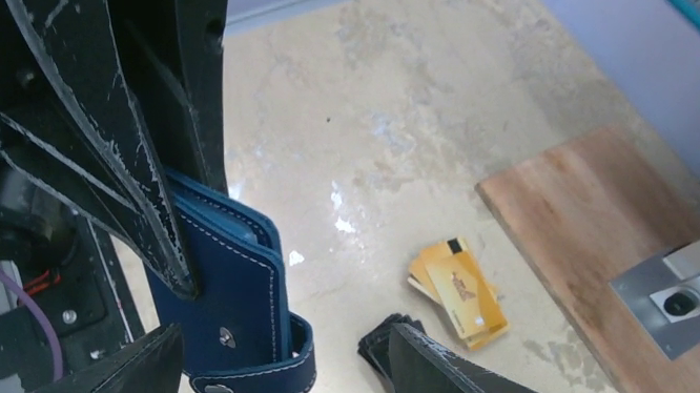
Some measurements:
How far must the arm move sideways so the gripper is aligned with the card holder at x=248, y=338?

left by 13 millimeters

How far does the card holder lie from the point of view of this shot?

~154 millimeters

